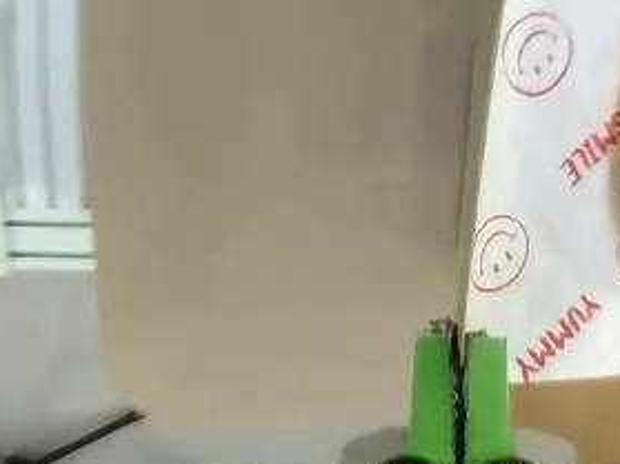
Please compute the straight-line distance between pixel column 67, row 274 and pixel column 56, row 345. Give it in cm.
16.2 centimeters
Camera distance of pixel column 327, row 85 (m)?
0.519 meters
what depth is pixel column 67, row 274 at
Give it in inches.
60.3 inches
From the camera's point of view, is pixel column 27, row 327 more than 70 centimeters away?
Yes
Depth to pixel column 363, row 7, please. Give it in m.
0.500 meters
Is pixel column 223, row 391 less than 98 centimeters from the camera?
Yes
